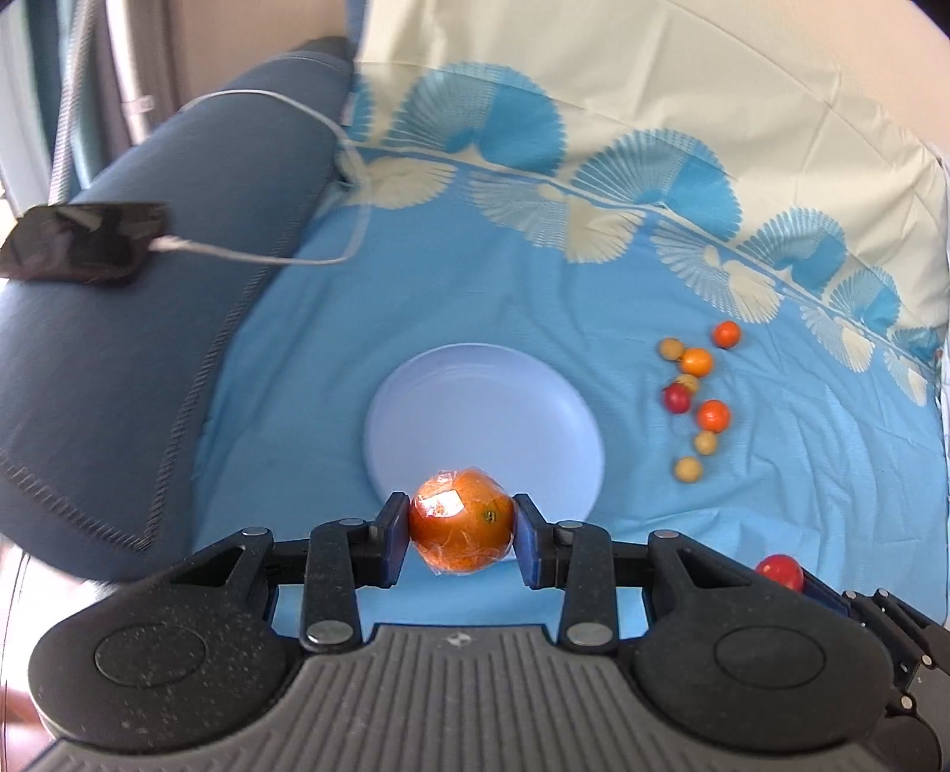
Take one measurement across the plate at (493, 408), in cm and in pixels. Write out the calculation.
Physical span ~ 19.6 cm
Edges: (368, 413), (602, 444)
Span in pixels = sqrt((602 - 368)**2 + (444 - 413)**2) = 236 px
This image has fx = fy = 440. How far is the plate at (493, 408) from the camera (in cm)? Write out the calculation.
Distance from the camera = focal length * physical span / span in pixels = 440 * 19.6 / 236 = 36.5 cm
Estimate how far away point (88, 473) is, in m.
0.185
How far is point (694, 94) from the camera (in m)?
0.448
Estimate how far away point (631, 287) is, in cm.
51.6
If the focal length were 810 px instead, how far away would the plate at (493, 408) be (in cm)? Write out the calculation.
Distance from the camera = focal length * physical span / span in pixels = 810 * 19.6 / 236 = 67.3 cm
